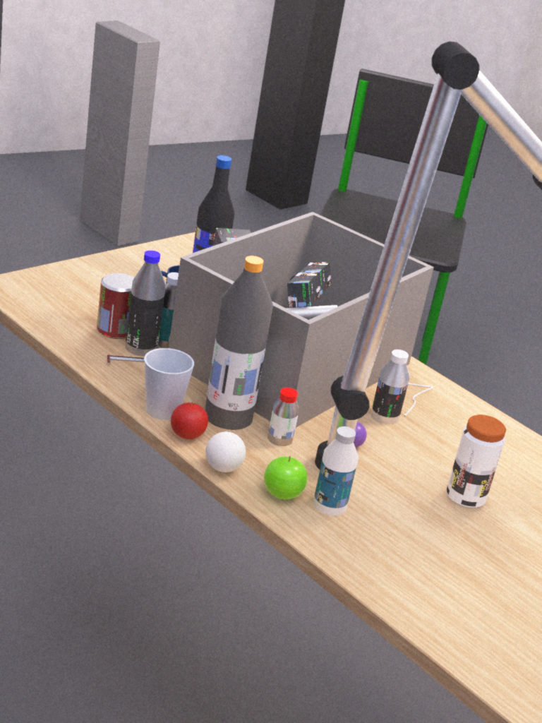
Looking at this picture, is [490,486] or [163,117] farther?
[163,117]

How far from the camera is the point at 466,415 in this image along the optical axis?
220.2 centimetres

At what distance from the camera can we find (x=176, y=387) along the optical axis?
198.7 cm

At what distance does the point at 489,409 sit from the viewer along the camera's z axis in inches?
87.97

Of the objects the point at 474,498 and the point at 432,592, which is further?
the point at 474,498

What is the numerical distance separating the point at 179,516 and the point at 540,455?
1.06 m

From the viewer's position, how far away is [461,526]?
1.89 meters

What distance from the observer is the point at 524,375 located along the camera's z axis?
379.4 centimetres

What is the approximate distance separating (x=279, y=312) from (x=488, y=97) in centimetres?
52.6

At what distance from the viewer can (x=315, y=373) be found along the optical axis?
204.1cm

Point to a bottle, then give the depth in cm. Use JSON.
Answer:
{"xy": [145, 306], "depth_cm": 215.0}

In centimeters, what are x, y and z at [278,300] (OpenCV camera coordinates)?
(1.5, -12.7, 240.6)

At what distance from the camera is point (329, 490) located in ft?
6.03

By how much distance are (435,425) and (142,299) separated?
0.59 meters

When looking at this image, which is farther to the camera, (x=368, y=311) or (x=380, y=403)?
(x=380, y=403)

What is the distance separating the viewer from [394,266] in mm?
1777

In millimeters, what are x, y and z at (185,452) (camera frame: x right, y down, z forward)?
(-145, 153, 1950)

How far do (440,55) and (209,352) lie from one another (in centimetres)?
72.9
